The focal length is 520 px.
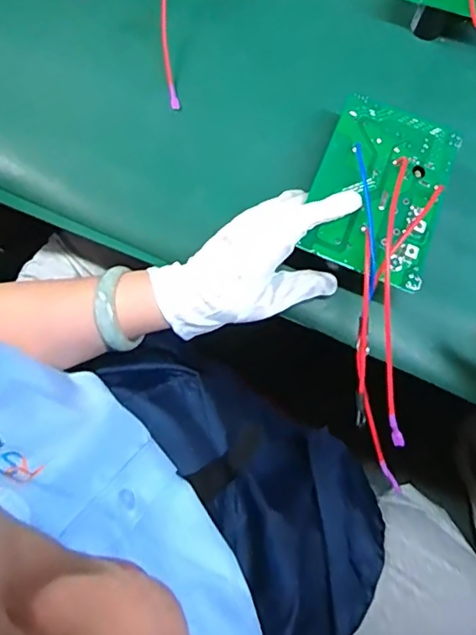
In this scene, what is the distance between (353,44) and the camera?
49.8 centimetres

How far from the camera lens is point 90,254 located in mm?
588

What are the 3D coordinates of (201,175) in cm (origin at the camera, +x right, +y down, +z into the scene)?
(-3.4, -14.9, 50.2)

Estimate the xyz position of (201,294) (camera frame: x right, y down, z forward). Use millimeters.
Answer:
(-26, -29, 429)

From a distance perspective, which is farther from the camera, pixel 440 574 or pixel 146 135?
pixel 440 574

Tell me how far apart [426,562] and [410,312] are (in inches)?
12.91

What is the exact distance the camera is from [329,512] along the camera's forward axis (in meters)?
0.626

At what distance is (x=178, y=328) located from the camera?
443 millimetres

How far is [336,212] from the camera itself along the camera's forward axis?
0.410 meters

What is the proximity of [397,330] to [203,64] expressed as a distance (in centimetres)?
32.4

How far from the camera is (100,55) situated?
51.5cm

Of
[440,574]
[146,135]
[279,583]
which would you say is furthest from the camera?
[440,574]

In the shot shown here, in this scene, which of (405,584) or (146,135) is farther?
(405,584)

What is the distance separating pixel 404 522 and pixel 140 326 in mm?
415

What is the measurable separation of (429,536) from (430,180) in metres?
0.433

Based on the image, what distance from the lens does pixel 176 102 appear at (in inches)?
19.21

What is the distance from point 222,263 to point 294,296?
2.60 inches

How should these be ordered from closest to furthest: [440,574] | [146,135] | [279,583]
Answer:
[146,135] → [279,583] → [440,574]

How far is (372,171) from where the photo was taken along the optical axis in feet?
1.395

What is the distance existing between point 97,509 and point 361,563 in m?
0.353

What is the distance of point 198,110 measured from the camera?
49.0 cm

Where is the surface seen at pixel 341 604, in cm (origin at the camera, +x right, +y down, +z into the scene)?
(10.6, 25.4, 58.6)
